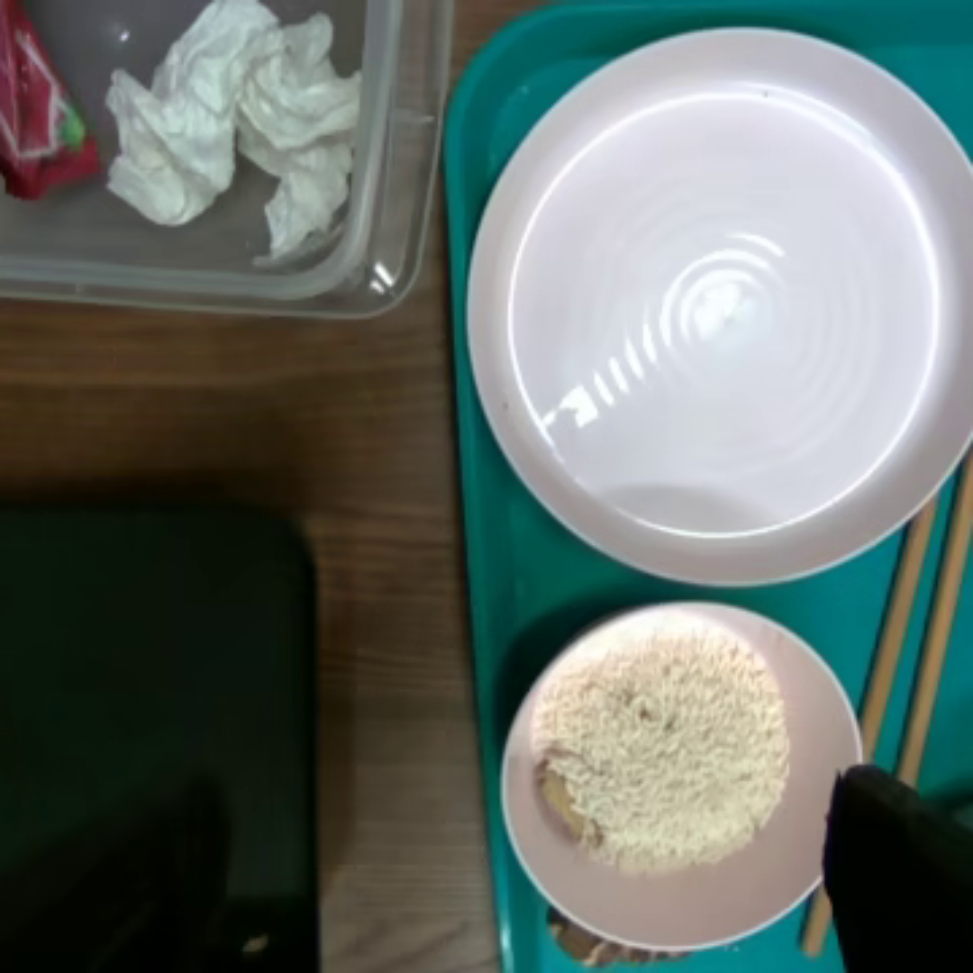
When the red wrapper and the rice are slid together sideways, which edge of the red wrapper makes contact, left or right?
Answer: Right
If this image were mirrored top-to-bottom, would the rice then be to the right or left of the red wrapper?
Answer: Right
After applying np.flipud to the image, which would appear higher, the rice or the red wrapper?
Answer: The rice
